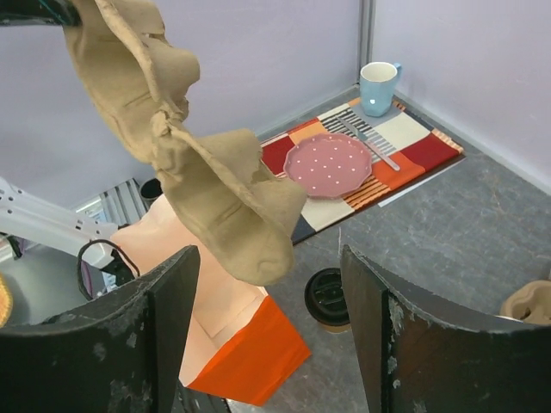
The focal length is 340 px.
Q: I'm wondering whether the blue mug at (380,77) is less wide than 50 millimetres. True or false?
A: False.
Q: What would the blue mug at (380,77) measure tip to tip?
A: Approximately 125 millimetres.
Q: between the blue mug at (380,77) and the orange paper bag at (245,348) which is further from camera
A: The blue mug.
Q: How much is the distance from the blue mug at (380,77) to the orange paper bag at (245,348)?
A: ~712 millimetres
